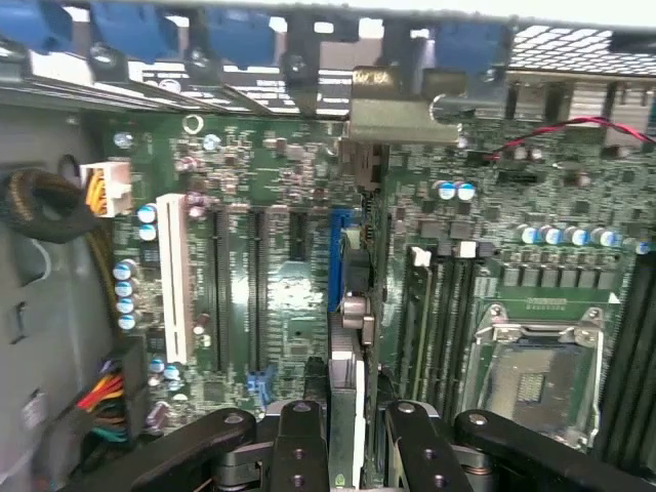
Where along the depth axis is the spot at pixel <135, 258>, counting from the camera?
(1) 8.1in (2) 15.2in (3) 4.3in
1
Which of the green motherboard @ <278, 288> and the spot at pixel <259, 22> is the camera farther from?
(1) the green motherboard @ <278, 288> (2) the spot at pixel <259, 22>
1
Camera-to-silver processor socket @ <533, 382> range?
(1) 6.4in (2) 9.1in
2
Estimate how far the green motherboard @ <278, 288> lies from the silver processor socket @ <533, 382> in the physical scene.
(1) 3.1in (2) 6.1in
2
